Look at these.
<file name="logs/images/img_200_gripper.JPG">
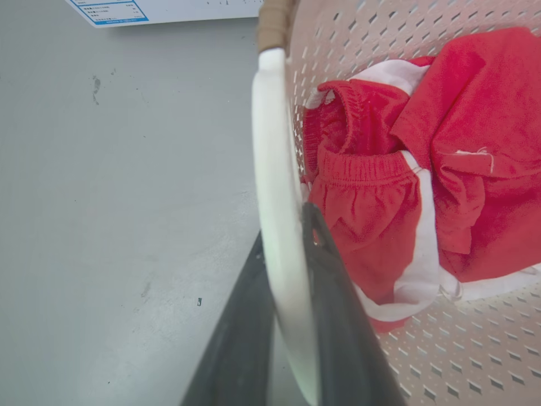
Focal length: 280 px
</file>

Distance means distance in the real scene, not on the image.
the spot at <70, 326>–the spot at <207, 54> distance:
16 inches
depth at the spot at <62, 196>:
16 inches
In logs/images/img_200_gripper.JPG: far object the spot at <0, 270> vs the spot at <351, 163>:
the spot at <0, 270>
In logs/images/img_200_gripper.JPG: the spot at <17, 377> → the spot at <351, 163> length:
20 inches
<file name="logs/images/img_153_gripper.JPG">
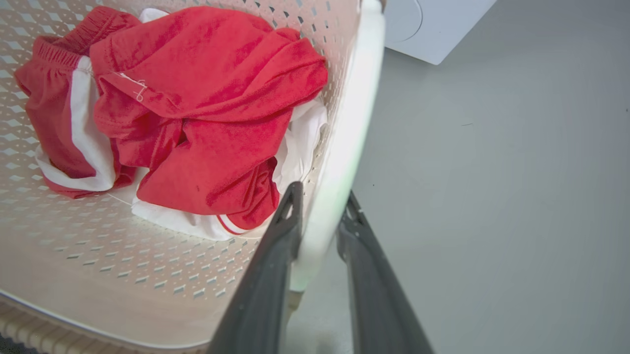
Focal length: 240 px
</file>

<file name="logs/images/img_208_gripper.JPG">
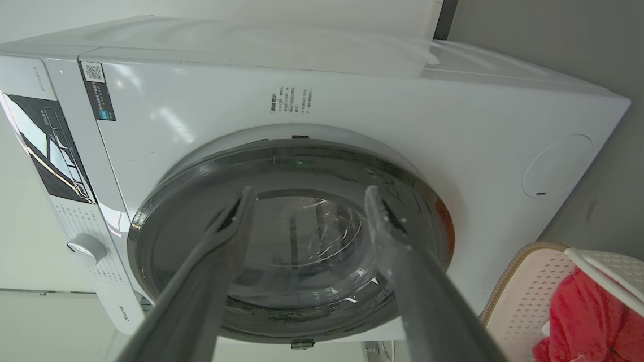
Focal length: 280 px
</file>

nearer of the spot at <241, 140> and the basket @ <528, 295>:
the spot at <241, 140>
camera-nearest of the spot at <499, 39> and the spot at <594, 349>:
the spot at <594, 349>
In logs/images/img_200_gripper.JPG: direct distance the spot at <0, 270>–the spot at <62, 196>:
5 inches
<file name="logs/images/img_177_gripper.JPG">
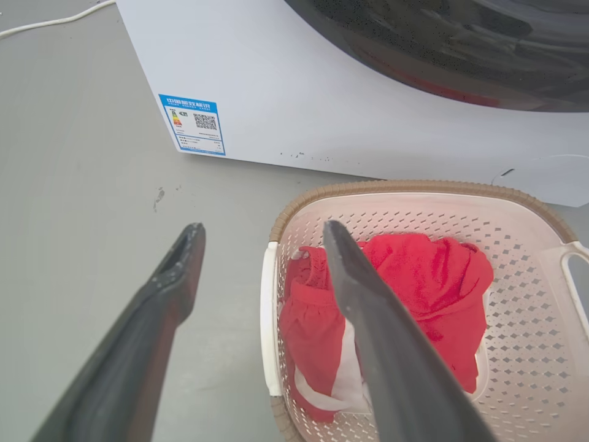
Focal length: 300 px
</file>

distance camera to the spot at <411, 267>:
15 inches
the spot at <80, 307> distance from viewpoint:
15 inches
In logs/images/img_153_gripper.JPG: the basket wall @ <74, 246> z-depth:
8 inches
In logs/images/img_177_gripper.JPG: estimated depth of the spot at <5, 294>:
15 inches
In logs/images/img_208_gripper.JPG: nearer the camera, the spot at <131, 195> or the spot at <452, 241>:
the spot at <131, 195>
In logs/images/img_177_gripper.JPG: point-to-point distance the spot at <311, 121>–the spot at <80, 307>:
15 inches
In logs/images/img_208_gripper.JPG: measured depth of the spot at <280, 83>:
12 inches
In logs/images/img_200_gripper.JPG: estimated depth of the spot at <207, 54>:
16 inches
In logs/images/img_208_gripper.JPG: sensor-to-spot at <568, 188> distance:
19 inches
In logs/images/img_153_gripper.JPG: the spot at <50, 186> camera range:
9 inches
